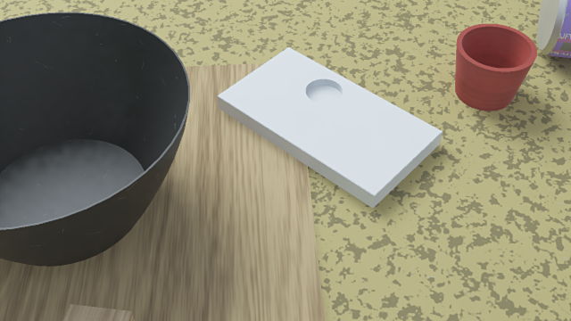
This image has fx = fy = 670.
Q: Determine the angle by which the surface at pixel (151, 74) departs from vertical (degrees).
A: 22 deg
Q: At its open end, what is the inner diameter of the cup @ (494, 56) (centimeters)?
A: 5.1 centimeters
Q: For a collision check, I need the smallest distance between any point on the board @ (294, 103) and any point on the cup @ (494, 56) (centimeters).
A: 4.9 centimeters
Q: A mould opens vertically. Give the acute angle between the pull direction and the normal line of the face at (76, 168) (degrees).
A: 0 deg
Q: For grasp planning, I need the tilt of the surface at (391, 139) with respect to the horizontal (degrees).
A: 0 deg
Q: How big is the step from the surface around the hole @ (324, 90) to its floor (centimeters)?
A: 0.7 centimeters
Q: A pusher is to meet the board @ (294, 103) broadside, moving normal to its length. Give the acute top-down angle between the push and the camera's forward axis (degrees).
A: 42 deg
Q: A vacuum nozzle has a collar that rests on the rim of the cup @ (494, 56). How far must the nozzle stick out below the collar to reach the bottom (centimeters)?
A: 4.1 centimeters
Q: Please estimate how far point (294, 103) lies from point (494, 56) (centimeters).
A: 16.8 centimeters
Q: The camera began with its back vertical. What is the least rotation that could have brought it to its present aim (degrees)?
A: 47 deg
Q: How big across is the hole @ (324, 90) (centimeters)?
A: 2.9 centimeters
